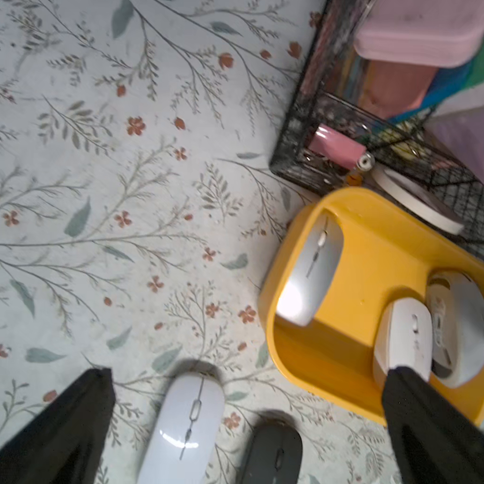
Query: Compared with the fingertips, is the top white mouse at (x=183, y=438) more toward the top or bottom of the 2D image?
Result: Bottom.
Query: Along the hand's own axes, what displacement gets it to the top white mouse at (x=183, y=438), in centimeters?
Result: left by 5.1, then down by 20.2, then forward by 9.4
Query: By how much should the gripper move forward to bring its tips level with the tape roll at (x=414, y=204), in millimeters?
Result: 175
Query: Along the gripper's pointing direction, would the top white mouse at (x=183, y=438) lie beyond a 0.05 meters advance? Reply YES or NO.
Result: YES.
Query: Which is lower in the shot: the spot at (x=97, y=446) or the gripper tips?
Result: The spot at (x=97, y=446).
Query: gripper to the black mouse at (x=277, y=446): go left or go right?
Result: right
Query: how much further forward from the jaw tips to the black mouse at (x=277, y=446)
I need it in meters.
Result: 0.105
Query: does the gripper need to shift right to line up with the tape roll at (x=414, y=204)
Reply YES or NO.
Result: YES.
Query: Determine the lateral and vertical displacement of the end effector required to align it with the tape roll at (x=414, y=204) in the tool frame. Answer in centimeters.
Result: right by 14.4, then down by 3.2
